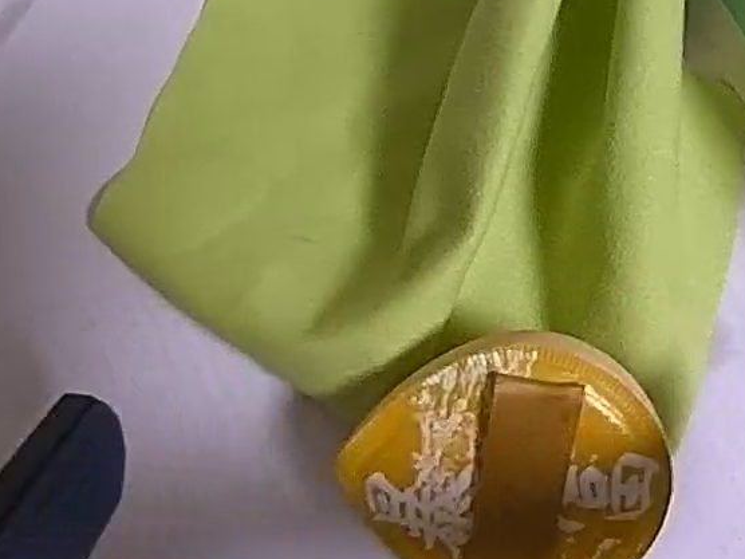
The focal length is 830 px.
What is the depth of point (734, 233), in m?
0.149
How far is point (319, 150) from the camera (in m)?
0.153
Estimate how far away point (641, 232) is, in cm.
13.2
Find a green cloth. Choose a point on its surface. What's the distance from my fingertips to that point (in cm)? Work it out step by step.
Where the fingertips would meet: at (465, 387), depth ≈ 12.9 cm
Green cloth: at (379, 162), depth ≈ 15.2 cm
Forward = object depth − fingertip depth = 15.2 − 12.9 = 2.3 cm
Right of the fingertips ≈ -1.6 cm
Down from the fingertips ≈ -3.6 cm
Distance = √(forward² + right² + down²) = √(2.3² + (-1.6)² + (-3.6)²) = 4.6 cm
